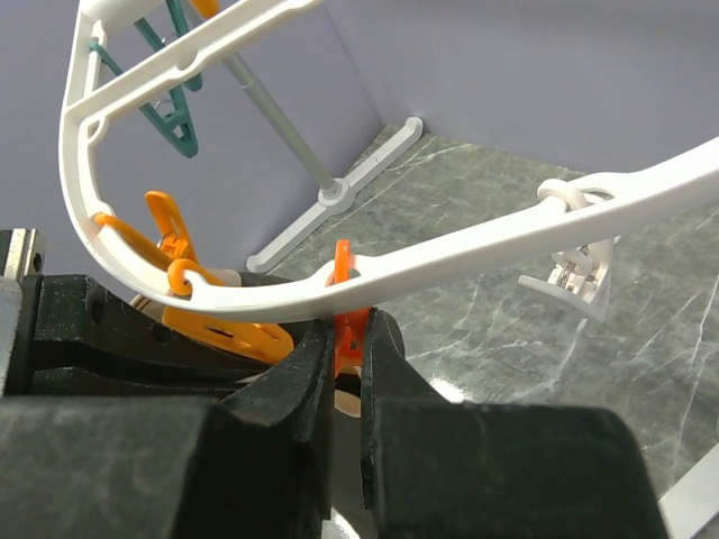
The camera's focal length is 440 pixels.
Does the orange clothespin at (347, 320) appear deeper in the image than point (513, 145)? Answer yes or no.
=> no
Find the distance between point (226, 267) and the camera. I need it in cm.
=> Close to 72.3 centimeters.
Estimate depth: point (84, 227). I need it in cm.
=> The depth is 17.2 centimeters.
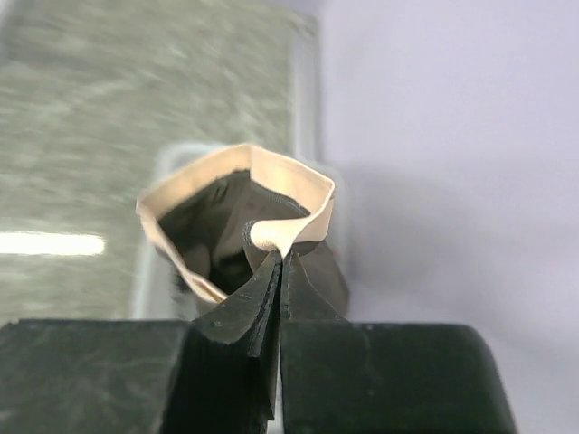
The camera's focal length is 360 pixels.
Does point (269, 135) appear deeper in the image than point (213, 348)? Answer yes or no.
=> yes
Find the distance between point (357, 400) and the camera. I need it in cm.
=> Close to 2.9 centimeters.
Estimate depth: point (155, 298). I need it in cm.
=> The depth is 46.0 centimeters.
